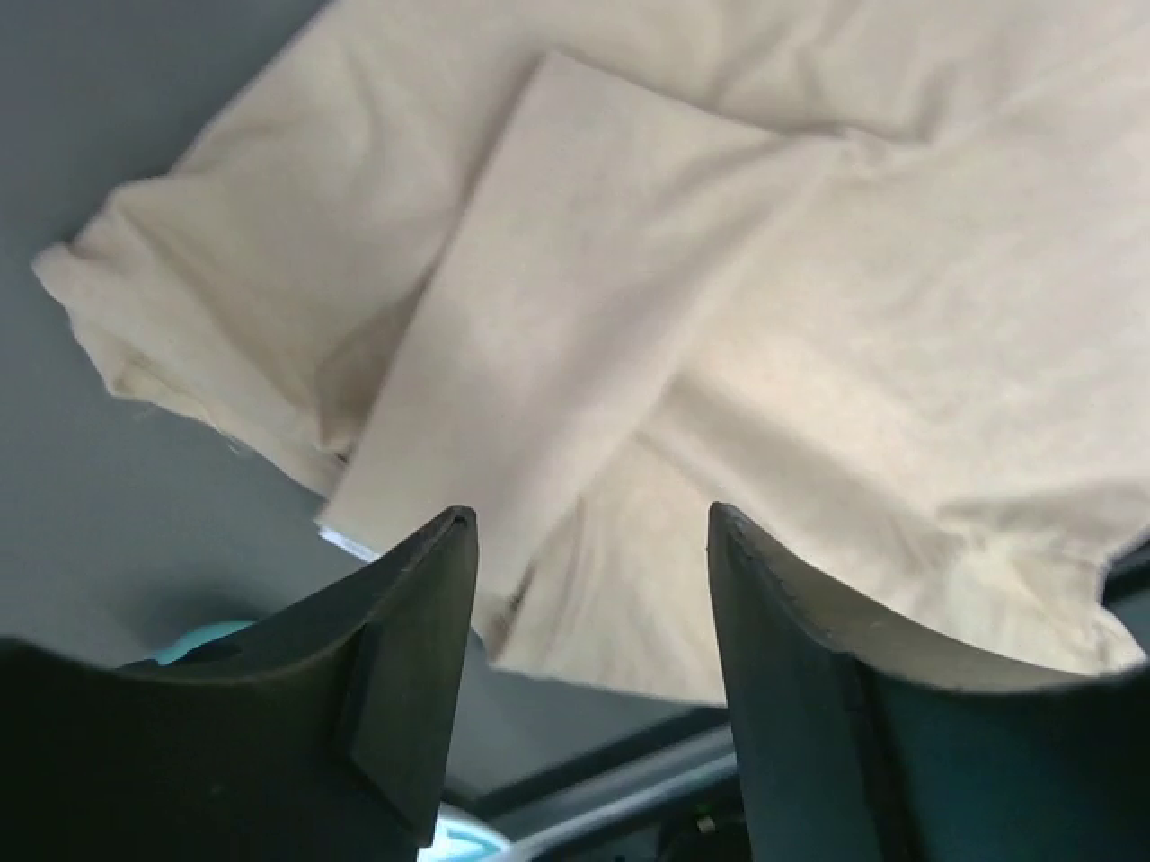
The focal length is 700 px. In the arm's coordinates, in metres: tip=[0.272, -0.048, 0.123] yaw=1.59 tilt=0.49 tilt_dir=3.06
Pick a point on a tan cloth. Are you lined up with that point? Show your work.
Tan cloth: pixel (840, 304)
Going straight down, the gripper lands at: (575, 370)
Gap right in the image ~ 0.095 m
Gap up in the image ~ 0.021 m
Image right, in the arm's axes = (cos(yaw), sin(yaw)) = (cos(1.59), sin(1.59)) = (-0.019, 1.000)
Image up, in the arm's axes = (-sin(yaw), cos(yaw)) = (-1.000, -0.019)
Move = gap right * image right + gap up * image up = 0.095 * (-0.019, 1.000) + 0.021 * (-1.000, -0.019) = (-0.023, 0.095) m
Goal = tip + move = (0.272, -0.048) + (-0.023, 0.095) = (0.249, 0.047) m
Distance to move = sqrt((-0.023)**2 + 0.095**2) = 0.098 m
Lined up (within 0.02 m)? 0.098 >= 0.02, so no
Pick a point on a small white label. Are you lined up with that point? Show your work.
Small white label: pixel (329, 534)
Going straight down, the gripper lands at: (575, 370)
Gap right in the image ~ -0.095 m
Gap up in the image ~ -0.063 m
Image right, in the arm's axes = (cos(yaw), sin(yaw)) = (cos(1.59), sin(1.59)) = (-0.019, 1.000)
Image up, in the arm's axes = (-sin(yaw), cos(yaw)) = (-1.000, -0.019)
Move = gap right * image right + gap up * image up = -0.095 * (-0.019, 1.000) + (-0.063) * (-1.000, -0.019) = (0.065, -0.094) m
Goal = tip + move = (0.272, -0.048) + (0.065, -0.094) = (0.337, -0.142) m
Distance to move = sqrt(0.065**2 + (-0.094)**2) = 0.114 m
Lined up (within 0.02 m)? 0.114 >= 0.02, so no
